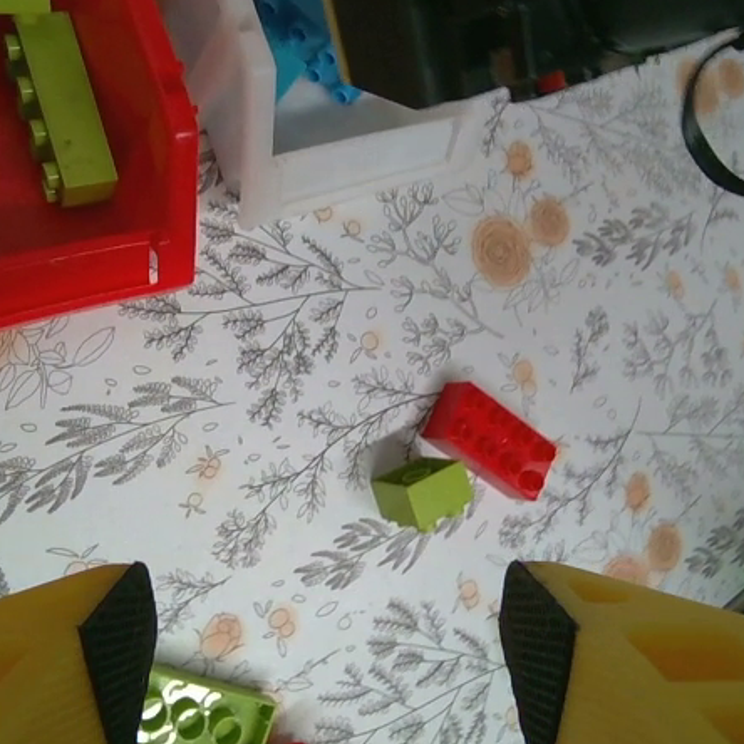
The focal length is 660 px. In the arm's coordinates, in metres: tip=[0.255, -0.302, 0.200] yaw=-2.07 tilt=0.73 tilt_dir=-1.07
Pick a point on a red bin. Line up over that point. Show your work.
Red bin: pixel (9, 287)
Spot straight below the gripper: (123, 502)
Error right in the picture ~ -0.045 m
Error up in the picture ~ 0.074 m
Picture right, in the arm's axes = (cos(yaw), sin(yaw)) = (cos(-2.07), sin(-2.07)) = (-0.479, -0.878)
Picture up, in the arm's axes = (-sin(yaw), cos(yaw)) = (0.878, -0.479)
Move = error right * picture right + error up * picture up = -0.045 * (-0.479, -0.878) + 0.074 * (0.878, -0.479) = (0.087, 0.004) m
New position = tip + move = (0.255, -0.302) + (0.087, 0.004) = (0.342, -0.298) m
Distance to move = sqrt(0.087**2 + 0.004**2) = 0.087 m
Already lined up (within 0.02 m)? 0.087 >= 0.02, so no
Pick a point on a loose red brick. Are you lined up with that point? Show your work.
Loose red brick: pixel (490, 439)
Spot straight below the gripper: (123, 502)
Error right in the picture ~ 0.166 m
Error up in the picture ~ 0.023 m
Picture right, in the arm's axes = (cos(yaw), sin(yaw)) = (cos(-2.07), sin(-2.07)) = (-0.479, -0.878)
Picture up, in the arm's axes = (-sin(yaw), cos(yaw)) = (0.878, -0.479)
Move = error right * picture right + error up * picture up = 0.166 * (-0.479, -0.878) + 0.023 * (0.878, -0.479) = (-0.059, -0.157) m
New position = tip + move = (0.255, -0.302) + (-0.059, -0.157) = (0.196, -0.459) m
Distance to move = sqrt((-0.059)**2 + (-0.157)**2) = 0.168 m
Lined up (within 0.02 m)? 0.168 >= 0.02, so no
